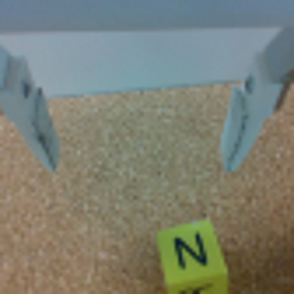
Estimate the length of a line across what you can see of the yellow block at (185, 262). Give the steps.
Actual span: about 3.1 cm
Endpoints: (162, 267), (217, 256)
Span in the image = sqrt((217 - 162)^2 + (267 - 256)^2) = 56 px
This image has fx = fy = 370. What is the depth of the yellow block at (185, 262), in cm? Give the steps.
Depth = focal length * actual span / span in the image = 370 * 3.1 / 56 = 20.5 cm
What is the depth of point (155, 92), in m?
0.377
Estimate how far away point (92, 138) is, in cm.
34.1
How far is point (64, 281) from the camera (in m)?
0.245
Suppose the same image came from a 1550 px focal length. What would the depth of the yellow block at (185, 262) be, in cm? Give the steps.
Depth = focal length * actual span / span in the image = 1550 * 3.1 / 56 = 85.8 cm
